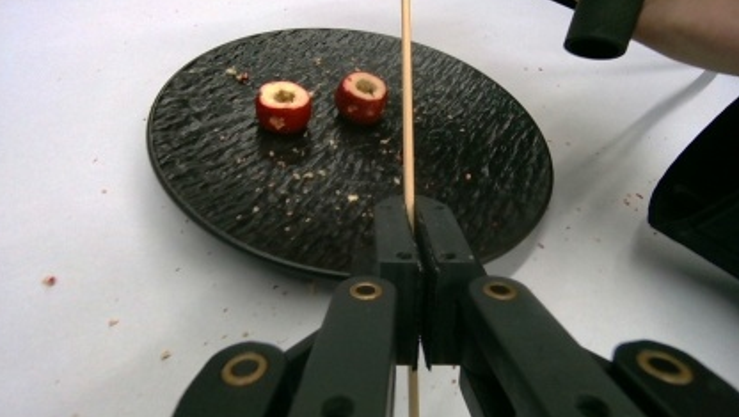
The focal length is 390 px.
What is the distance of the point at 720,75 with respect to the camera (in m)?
0.387

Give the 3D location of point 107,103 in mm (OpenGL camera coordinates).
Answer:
(-151, 60, -218)

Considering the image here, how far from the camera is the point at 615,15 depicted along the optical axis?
14.7cm

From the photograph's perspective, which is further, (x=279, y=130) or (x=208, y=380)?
(x=279, y=130)

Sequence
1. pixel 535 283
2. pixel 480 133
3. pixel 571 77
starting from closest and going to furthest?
pixel 535 283, pixel 480 133, pixel 571 77

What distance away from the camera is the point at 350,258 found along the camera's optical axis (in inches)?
5.77

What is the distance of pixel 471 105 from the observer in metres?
0.245

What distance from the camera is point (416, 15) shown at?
380mm

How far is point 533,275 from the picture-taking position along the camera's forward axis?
0.180 meters

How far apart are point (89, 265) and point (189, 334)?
0.053 m

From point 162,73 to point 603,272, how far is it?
28.1cm

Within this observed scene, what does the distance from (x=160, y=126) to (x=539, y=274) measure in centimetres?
19.0

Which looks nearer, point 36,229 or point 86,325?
point 86,325

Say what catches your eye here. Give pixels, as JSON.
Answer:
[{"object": "thin wooden skewer", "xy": [404, 93]}]

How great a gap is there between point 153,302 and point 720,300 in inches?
10.05

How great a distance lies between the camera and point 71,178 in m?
0.178

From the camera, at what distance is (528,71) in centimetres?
32.9

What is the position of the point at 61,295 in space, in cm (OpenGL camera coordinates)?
(-11.4, -3.2, -14.0)
